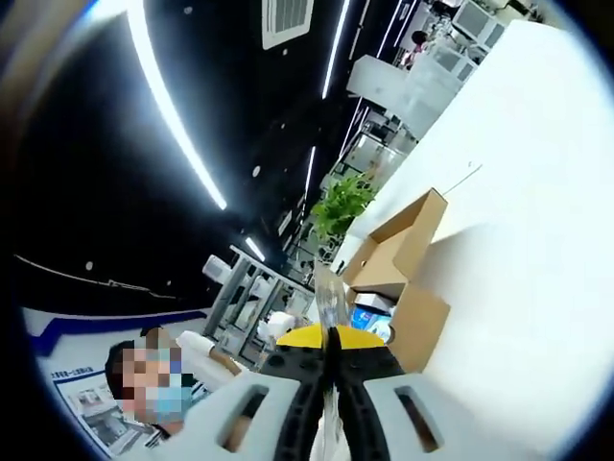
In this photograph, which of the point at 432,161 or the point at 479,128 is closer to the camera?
the point at 479,128

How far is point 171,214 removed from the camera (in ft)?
6.713

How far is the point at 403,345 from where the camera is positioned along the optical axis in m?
0.225

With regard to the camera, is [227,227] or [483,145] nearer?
[483,145]

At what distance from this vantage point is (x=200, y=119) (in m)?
1.669

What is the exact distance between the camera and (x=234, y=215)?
350.2 cm

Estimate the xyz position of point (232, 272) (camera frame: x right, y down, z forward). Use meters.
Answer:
(-1.145, 0.479, 2.337)

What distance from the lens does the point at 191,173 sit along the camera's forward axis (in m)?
2.052

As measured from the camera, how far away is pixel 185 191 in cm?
212.2

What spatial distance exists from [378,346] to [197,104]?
2410 mm

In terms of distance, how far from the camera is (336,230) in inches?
36.27

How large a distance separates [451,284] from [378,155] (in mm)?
5804

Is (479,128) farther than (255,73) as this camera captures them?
No

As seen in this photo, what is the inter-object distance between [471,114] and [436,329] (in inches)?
24.05

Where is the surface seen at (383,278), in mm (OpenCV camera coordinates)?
(106, 78, 345)

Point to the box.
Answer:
(398, 274)

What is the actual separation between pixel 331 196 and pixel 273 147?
309.5 centimetres

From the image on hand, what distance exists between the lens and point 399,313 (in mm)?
233
